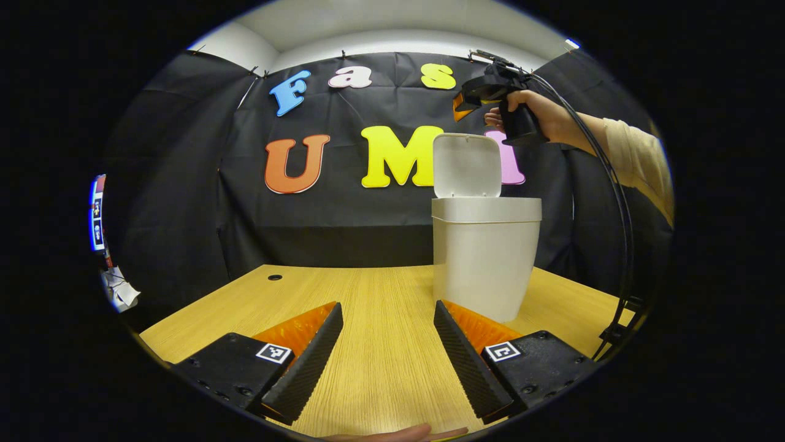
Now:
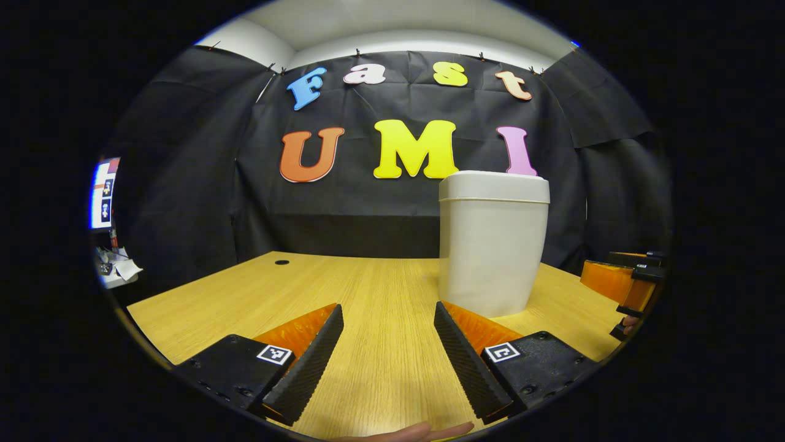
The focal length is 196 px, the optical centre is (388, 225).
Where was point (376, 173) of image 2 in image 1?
[364, 182]
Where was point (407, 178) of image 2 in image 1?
[396, 187]
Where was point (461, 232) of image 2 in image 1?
[458, 254]
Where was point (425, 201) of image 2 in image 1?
[415, 209]
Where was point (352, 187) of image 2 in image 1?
[340, 197]
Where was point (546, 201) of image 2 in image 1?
[538, 213]
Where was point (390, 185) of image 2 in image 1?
[378, 194]
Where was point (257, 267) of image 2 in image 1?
[251, 283]
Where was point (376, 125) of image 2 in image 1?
[363, 132]
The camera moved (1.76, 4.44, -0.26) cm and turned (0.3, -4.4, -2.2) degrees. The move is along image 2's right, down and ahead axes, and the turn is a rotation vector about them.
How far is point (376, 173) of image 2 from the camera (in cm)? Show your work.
In image 1: (364, 182)
Lens distortion: too large to triangulate
Depth ≈ 73.2 cm
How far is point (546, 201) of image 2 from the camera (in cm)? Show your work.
In image 1: (538, 213)
Lens distortion: too large to triangulate
Depth ≈ 24.7 cm
